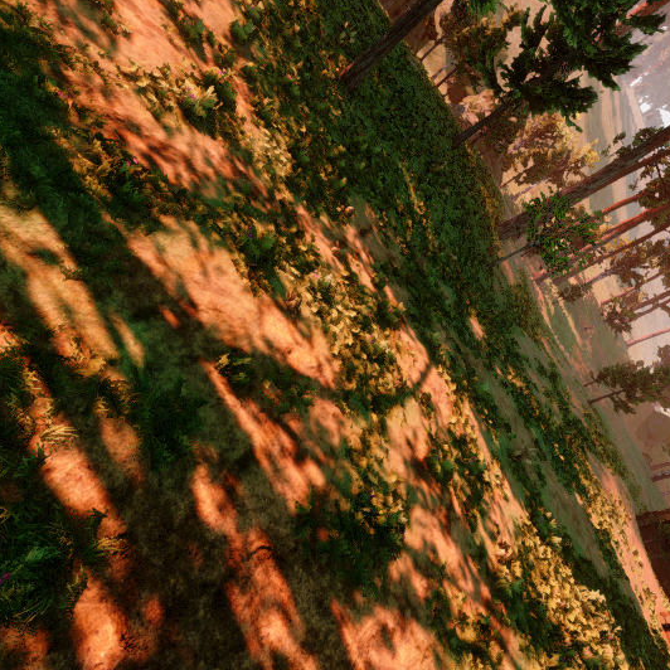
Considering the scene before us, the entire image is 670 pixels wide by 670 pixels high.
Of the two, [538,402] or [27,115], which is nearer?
[27,115]

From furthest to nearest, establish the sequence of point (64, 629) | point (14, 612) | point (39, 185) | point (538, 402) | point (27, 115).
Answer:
point (538, 402) → point (27, 115) → point (39, 185) → point (64, 629) → point (14, 612)

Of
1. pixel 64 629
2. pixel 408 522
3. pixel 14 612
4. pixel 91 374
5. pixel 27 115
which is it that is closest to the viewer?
pixel 14 612

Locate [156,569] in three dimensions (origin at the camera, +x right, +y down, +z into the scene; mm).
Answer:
(-1571, 2077, 3626)

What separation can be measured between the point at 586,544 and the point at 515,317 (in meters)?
13.0

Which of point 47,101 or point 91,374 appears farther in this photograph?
point 47,101

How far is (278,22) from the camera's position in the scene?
11.5 metres

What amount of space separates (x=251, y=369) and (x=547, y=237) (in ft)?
63.8

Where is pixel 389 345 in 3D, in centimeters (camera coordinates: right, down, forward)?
(127, 25, 921)

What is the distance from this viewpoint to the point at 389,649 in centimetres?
520

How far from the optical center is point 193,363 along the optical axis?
4942mm

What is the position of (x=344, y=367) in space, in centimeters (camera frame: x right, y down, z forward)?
(18, 58, 735)

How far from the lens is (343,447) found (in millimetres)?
6322

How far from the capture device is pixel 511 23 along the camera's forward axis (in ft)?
77.1

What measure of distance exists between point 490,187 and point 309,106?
67.3ft

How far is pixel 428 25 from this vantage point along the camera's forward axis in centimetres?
2996

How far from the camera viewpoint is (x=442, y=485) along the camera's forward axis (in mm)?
7977

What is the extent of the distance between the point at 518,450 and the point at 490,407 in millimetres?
1797

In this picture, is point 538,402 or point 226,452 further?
point 538,402

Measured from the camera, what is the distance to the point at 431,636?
5864mm

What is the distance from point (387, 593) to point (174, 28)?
1071 centimetres

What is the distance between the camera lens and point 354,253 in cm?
1030

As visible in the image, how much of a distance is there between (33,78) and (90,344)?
3.52 meters
